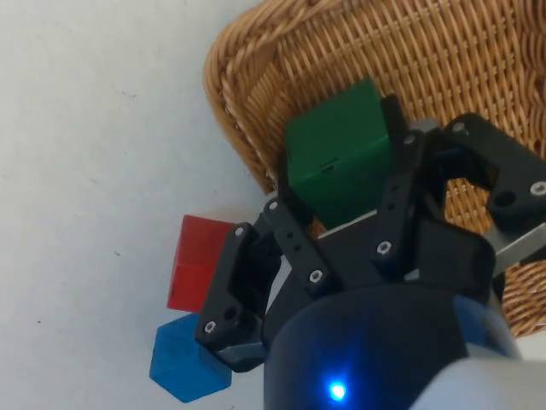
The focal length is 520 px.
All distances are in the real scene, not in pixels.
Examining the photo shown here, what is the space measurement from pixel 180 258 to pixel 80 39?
0.478 feet

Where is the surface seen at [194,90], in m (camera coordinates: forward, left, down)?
(0.316, 0.049, -0.075)

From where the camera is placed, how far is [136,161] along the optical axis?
13.74 inches

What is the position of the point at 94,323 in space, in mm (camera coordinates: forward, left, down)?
(457, 158, 95)

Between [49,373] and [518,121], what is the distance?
1.509 feet

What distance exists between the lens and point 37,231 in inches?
15.19

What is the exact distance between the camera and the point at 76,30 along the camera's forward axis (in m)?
0.291

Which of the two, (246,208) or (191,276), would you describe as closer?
(191,276)

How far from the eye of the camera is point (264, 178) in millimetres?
274

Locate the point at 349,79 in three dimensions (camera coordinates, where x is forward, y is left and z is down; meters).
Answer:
(0.298, -0.043, -0.078)

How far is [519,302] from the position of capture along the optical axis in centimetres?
38.6

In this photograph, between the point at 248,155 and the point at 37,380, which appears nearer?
the point at 248,155

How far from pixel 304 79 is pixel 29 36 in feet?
0.510

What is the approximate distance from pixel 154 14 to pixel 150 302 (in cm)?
24.5

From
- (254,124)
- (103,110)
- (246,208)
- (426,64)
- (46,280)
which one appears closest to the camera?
(254,124)

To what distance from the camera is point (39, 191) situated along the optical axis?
362 mm

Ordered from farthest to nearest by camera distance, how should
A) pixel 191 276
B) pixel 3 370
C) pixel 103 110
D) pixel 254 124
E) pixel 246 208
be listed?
1. pixel 3 370
2. pixel 246 208
3. pixel 191 276
4. pixel 103 110
5. pixel 254 124

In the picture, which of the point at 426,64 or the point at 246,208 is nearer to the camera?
the point at 426,64

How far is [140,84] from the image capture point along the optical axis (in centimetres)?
31.3

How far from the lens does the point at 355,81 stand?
300 mm

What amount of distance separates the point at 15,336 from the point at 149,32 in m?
0.315

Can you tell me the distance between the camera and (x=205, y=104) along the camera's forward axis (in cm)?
32.3

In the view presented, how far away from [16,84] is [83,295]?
0.190 m
